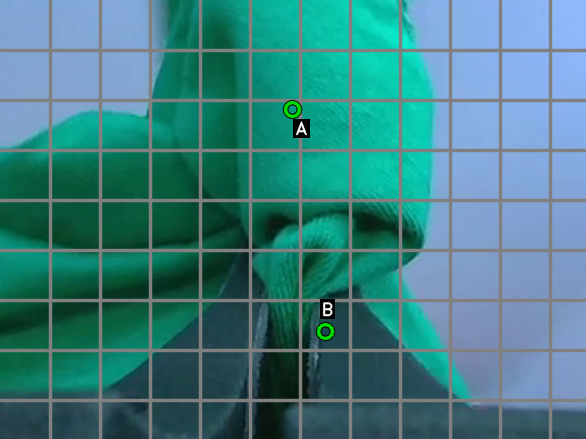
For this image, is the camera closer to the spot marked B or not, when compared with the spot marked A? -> Yep
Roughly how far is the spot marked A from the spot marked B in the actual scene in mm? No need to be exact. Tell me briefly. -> Estimated: 40 mm.
